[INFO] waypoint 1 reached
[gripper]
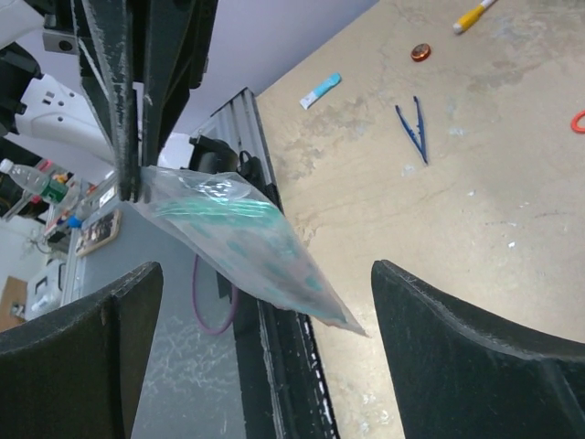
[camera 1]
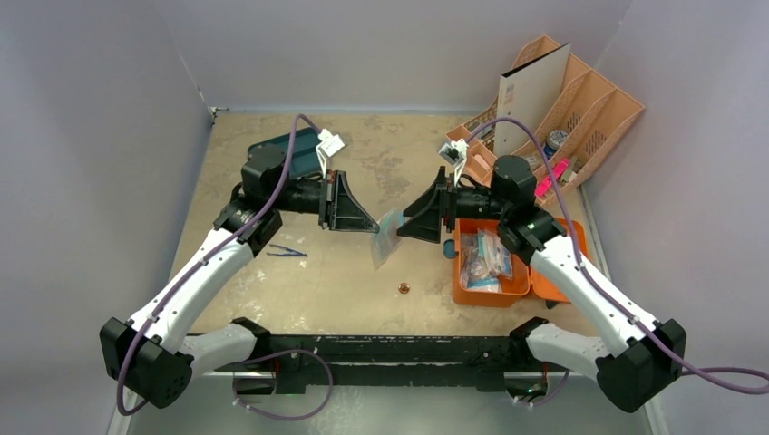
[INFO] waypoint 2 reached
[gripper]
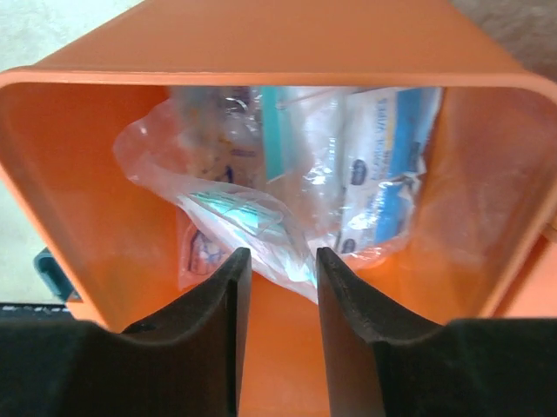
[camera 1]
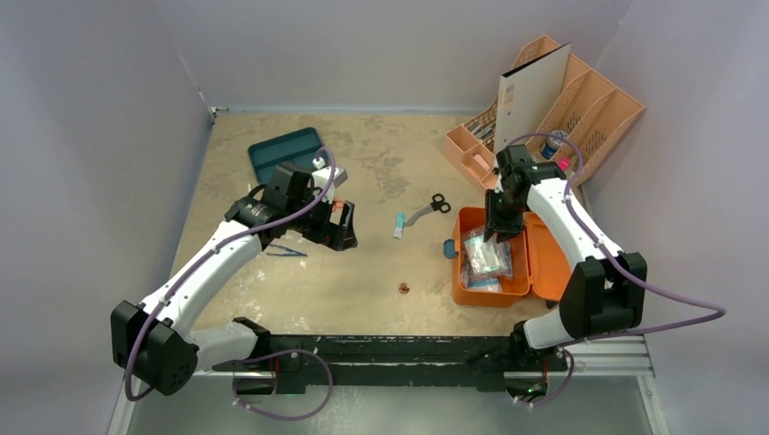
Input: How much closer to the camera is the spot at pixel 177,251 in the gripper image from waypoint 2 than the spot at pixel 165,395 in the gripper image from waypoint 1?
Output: 12.8 inches
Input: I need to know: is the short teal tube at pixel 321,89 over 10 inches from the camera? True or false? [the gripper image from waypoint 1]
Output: true
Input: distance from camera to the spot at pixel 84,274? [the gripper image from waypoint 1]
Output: 33.5 inches
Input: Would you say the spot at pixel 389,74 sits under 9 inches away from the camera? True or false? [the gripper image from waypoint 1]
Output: false
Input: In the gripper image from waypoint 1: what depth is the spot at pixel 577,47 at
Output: 17.3 inches
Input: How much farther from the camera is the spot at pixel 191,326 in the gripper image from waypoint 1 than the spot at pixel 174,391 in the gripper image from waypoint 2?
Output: 20.8 inches
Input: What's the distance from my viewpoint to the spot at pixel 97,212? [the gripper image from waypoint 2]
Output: 6.0 inches
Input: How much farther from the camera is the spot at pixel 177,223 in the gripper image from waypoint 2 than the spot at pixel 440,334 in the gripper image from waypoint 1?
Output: 5.3 inches
